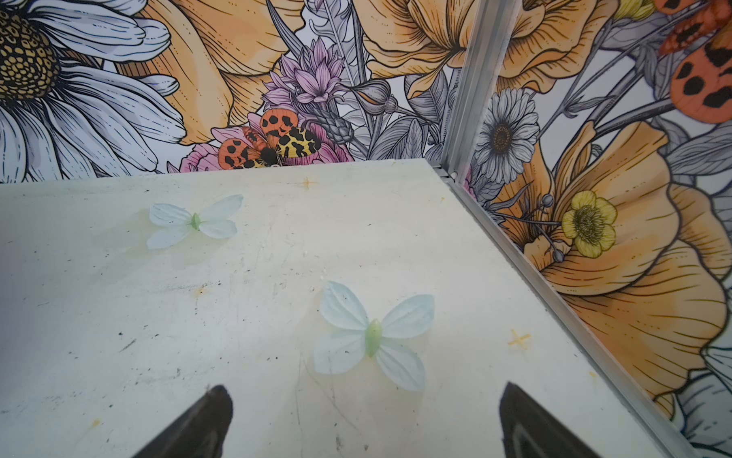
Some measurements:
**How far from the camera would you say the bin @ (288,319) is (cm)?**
I don't see the bin anywhere in the frame.

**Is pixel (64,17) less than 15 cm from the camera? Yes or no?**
no

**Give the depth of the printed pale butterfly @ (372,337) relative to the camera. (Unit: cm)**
22.5 cm

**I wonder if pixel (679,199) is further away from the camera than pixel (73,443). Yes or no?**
yes

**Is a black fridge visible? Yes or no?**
no

